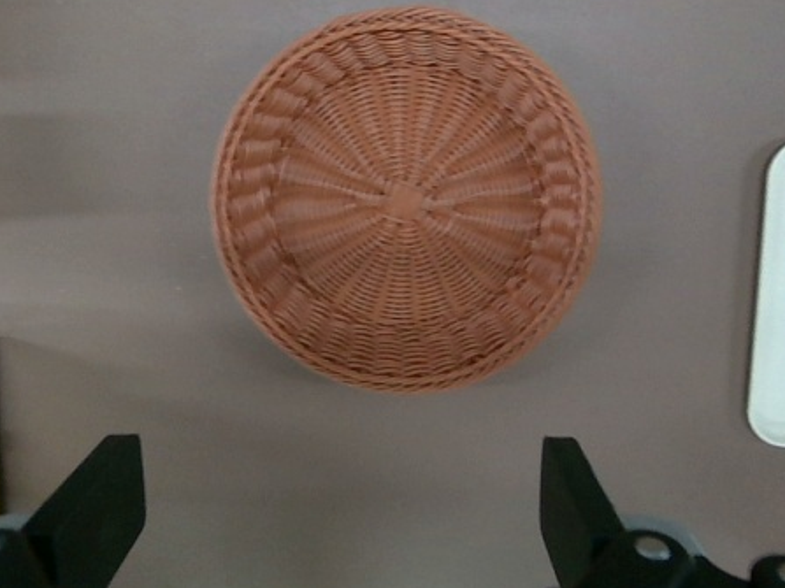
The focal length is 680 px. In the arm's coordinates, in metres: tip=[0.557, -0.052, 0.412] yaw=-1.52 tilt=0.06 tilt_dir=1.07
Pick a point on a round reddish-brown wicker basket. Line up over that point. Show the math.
Round reddish-brown wicker basket: pixel (406, 176)
Where the gripper would land: (404, 225)
Error right in the picture ≈ 0.003 m
Error up in the picture ≈ 0.041 m
Picture right, in the arm's axes = (cos(yaw), sin(yaw)) = (cos(-1.52), sin(-1.52)) = (0.051, -0.999)
Picture up, in the arm's axes = (-sin(yaw), cos(yaw)) = (0.999, 0.051)
Move = error right × picture right + error up × picture up = 0.003 × (0.051, -0.999) + 0.041 × (0.999, 0.051) = (0.041, -0.001) m
Target = tip + move = (0.557, -0.052) + (0.041, -0.001) = (0.598, -0.053) m
Length of the move = √(0.041² + (-0.001)²) = 0.041 m
Lined up before the move (within 0.02 m)? 0.041 ≥ 0.02, so no
